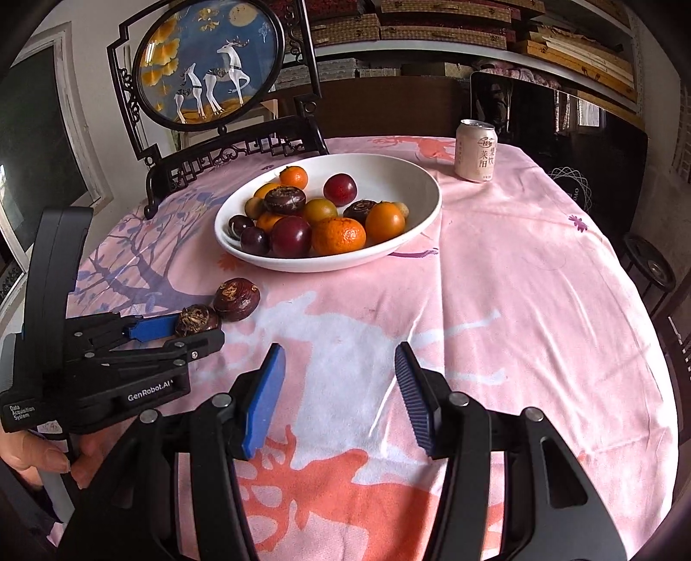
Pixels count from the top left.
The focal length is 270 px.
**Question:** Is more or less of the chestnut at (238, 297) found on the photo's left half than on its right half?
**Answer:** More.

**Question:** With two side-by-side cameras at this spot, which would have the smaller pixel offset between views: the small orange fruit at (293, 176) or the chestnut?
**Answer:** The small orange fruit.

**Question:** Looking from the bottom of the picture upward, is the small orange fruit at (293, 176) seen later than the chestnut?
**Answer:** Yes.

**Question:** Pulled directly away from the camera, would the smooth orange round fruit at (337, 234) lead the way ahead of the small orange fruit at (293, 176)?
**Answer:** No.

